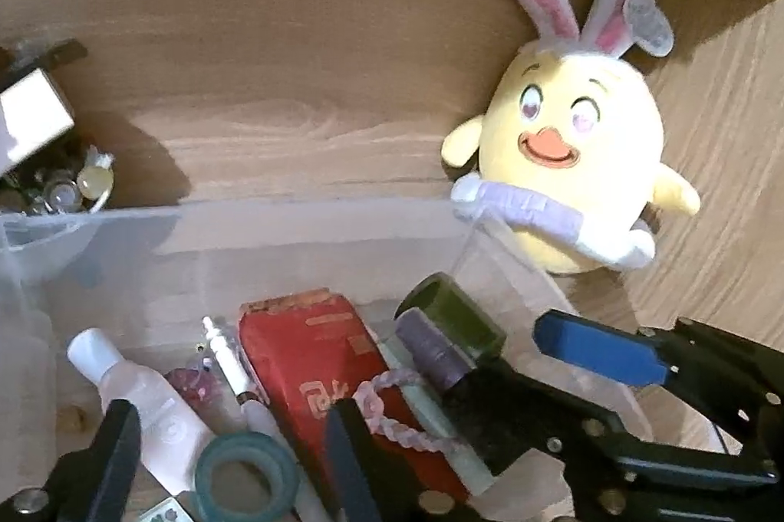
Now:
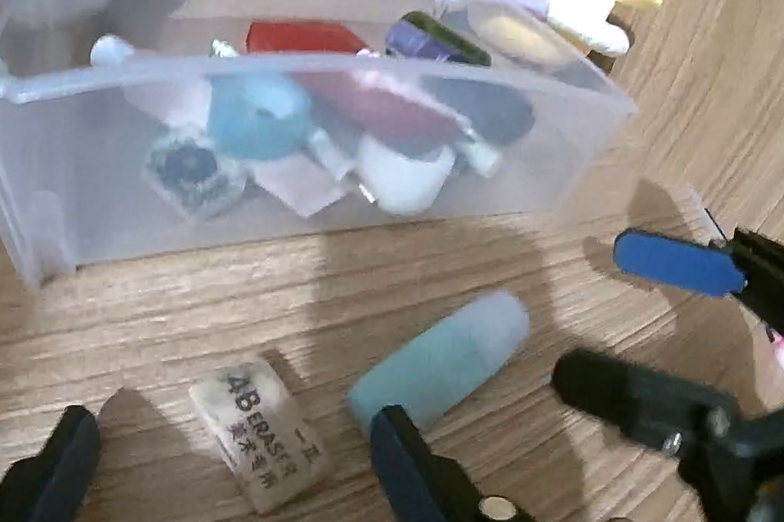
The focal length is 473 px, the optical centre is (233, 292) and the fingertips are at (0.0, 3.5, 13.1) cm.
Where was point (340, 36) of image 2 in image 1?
[343, 334]
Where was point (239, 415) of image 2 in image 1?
out of view
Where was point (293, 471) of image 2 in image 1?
out of view
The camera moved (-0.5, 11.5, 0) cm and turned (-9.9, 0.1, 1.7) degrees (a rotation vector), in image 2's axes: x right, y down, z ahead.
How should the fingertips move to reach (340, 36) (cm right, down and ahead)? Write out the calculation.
Match in image 1: (343, 334)
Lens distortion: too large to triangulate
Depth: about 22.1 cm
Right of the camera: about 5.7 cm
Down from the camera: about -13.7 cm
Offset = (right, down, depth) - fingertips = (5.7, -13.7, 22.1) - (0.0, 3.5, 13.1) = (5.7, -17.2, 9.0) cm
Between the fingers? no
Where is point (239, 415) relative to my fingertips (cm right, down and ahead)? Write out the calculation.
Match in image 1: out of view, so can't triangulate
Depth: about 12.2 cm
Right of the camera = (x - centre x) * depth / focal length = (239 - 233) * 12.2 / 473 = 0.2 cm
Down from the camera = (y - centre y) * depth / focal length = (415 - 292) * 12.2 / 473 = 3.2 cm
Offset = (right, down, depth) - fingertips = (0.2, 3.2, 12.2) - (0.0, 3.5, 13.1) = (0.2, -0.3, -0.9) cm
Between the fingers? yes
